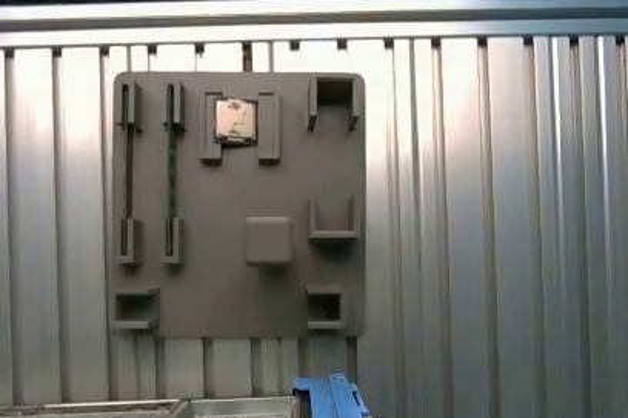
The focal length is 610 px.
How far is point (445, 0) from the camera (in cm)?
51.3
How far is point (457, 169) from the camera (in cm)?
51.2
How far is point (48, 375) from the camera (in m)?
0.503
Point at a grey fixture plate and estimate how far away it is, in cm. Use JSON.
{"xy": [223, 229], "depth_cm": 49.8}
